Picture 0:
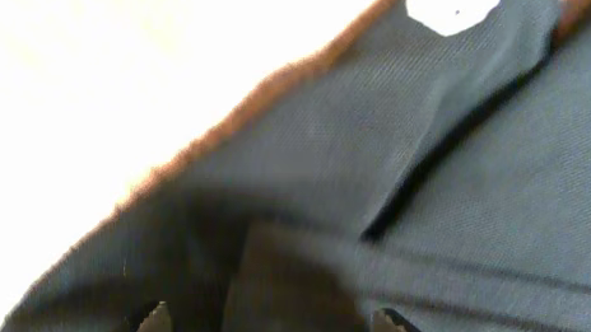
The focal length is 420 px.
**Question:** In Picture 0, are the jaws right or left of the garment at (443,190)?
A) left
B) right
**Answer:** A)

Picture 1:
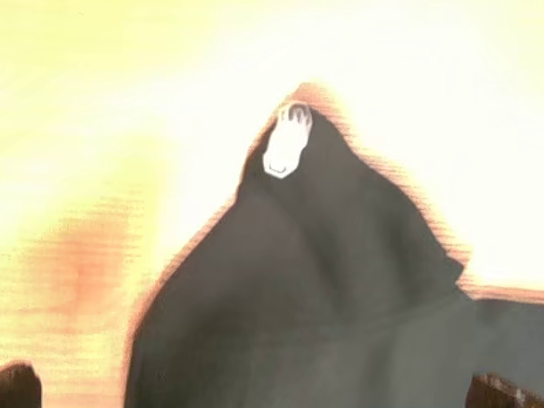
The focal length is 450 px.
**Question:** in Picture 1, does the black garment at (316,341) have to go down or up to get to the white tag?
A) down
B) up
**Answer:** B)

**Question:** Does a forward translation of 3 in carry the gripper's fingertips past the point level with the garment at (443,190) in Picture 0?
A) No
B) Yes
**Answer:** B)

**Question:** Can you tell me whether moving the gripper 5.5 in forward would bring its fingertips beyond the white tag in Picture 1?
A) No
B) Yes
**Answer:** A)

